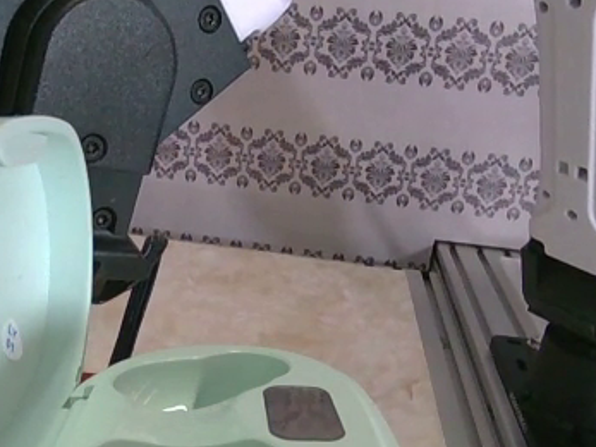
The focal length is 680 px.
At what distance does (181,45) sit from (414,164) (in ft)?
1.989

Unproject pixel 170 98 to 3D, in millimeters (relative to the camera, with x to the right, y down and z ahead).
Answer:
(-29, -28, 153)

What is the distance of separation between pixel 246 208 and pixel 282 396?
27.38 inches

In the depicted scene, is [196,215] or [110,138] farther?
[196,215]

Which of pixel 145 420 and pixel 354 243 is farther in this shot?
pixel 354 243

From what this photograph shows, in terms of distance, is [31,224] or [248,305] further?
[248,305]

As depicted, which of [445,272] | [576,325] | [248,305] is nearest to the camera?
[576,325]

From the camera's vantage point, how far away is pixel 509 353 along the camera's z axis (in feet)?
1.826

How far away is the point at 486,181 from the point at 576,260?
1.120 ft

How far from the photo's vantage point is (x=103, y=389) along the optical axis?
0.084 m

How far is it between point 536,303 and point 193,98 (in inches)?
13.69

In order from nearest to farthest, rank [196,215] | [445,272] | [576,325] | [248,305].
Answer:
[576,325], [248,305], [445,272], [196,215]

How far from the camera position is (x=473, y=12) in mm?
694

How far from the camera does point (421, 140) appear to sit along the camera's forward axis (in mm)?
740

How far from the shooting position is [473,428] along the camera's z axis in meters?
0.480

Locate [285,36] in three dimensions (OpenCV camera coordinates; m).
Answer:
(-0.014, -0.192, 0.707)

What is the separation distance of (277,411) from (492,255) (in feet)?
2.332

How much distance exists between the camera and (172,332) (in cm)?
53.0

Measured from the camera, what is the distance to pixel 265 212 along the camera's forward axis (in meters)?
0.777

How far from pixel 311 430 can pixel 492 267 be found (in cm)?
68.3

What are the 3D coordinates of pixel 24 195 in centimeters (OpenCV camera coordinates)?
(-3.5, -0.4, 8.4)

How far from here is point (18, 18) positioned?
134mm

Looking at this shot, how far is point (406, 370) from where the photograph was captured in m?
0.523
